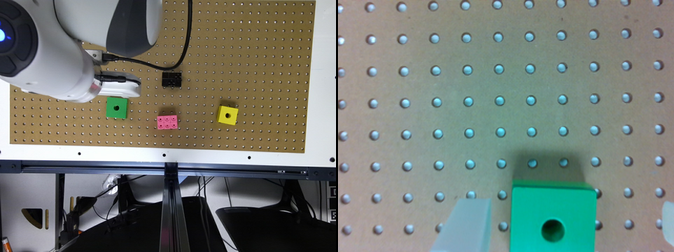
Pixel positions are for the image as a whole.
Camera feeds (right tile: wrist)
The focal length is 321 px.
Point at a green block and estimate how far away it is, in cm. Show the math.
Position in the image: (553, 215)
Endpoints: (511, 215), (596, 218)
Span in the image = sqrt((596 - 511)^2 + (218 - 215)^2) = 85 px
Real span: about 5.9 cm
Depth = focal length * real span / span in the image = 321 * 5.9 / 85 = 22.3 cm
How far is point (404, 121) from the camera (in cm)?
25.9
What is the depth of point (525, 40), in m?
0.257
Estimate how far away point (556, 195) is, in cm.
22.8
